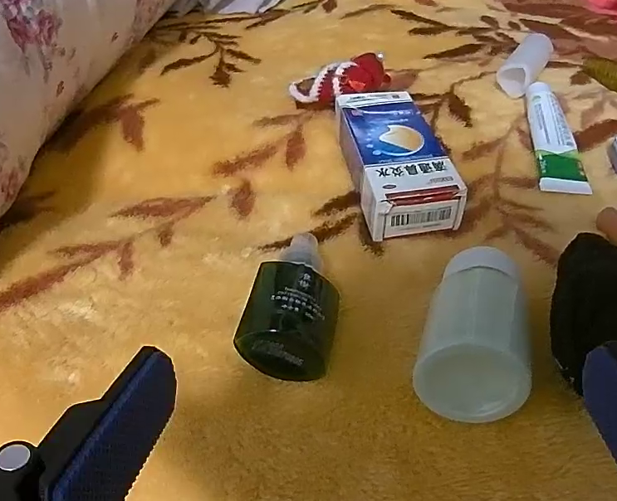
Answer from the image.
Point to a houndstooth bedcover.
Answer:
no houndstooth bedcover in this image
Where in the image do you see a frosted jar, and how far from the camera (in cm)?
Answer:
<473, 336>, 16.0cm
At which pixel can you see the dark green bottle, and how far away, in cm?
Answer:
<289, 312>, 19.3cm
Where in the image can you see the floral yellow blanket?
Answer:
<296, 461>
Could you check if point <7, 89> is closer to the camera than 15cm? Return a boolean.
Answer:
false
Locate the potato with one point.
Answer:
potato not found
